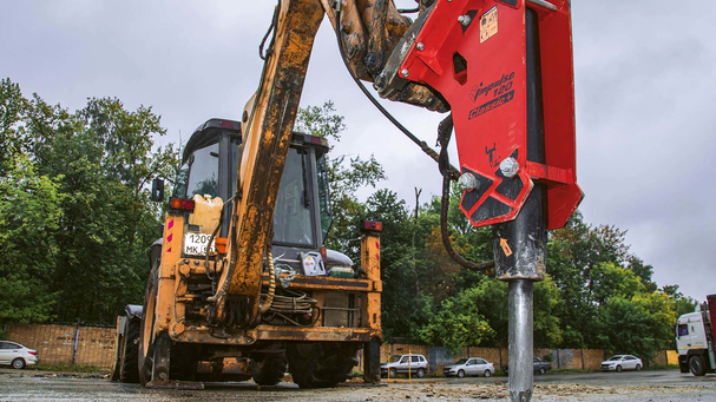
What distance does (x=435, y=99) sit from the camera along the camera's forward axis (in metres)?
3.30

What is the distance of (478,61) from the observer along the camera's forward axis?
8.91ft

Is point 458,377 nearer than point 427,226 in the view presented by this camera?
Yes

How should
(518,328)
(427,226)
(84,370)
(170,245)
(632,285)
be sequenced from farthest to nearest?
(632,285) → (427,226) → (84,370) → (170,245) → (518,328)

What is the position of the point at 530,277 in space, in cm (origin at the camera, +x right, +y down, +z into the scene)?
(65, 29, 228)

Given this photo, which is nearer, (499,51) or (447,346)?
(499,51)

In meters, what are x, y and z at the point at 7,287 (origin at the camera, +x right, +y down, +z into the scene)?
(-13.98, 3.43, 23.97)

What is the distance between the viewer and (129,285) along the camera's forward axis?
29.1 m

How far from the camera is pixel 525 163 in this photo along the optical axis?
2.34m

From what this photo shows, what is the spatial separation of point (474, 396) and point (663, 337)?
41.8m

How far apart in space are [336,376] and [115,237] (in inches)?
927

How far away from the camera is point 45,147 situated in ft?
98.1

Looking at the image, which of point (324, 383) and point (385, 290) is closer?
point (324, 383)

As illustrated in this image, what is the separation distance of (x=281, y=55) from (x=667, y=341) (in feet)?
149

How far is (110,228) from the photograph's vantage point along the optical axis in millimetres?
28470

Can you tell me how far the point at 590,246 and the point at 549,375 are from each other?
86.7 ft

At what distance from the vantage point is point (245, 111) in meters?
6.05

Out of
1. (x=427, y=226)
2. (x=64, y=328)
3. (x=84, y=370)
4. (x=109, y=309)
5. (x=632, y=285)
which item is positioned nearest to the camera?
(x=84, y=370)

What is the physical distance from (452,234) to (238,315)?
30.2 metres

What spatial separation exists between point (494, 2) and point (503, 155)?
77 centimetres

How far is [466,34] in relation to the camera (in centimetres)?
286

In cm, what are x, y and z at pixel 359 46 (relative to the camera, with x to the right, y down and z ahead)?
(1, -95, 366)

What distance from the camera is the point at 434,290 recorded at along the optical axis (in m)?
32.5
